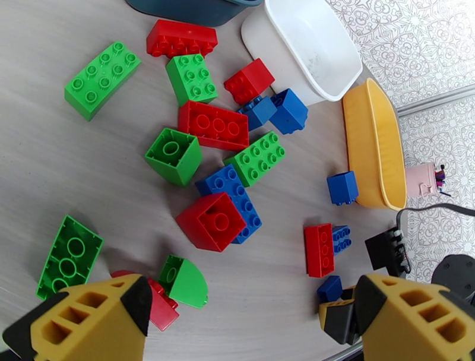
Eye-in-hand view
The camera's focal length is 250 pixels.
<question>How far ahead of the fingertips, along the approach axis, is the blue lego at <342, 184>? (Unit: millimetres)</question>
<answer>234 millimetres</answer>
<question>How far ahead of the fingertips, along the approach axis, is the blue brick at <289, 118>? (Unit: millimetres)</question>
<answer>221 millimetres</answer>
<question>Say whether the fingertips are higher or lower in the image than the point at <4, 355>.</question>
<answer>higher</answer>
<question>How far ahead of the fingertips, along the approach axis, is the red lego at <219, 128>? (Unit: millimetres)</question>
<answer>162 millimetres</answer>
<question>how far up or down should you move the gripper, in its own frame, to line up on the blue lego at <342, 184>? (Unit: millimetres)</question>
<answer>down: 83 millimetres</answer>
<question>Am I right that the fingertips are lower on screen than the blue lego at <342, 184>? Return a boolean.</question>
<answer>true</answer>
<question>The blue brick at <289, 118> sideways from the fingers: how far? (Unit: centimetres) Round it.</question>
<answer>right: 5 centimetres</answer>
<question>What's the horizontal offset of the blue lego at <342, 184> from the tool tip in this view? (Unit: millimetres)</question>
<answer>right: 137 millimetres</answer>
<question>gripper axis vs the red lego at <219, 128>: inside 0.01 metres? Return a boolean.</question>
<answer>false</answer>
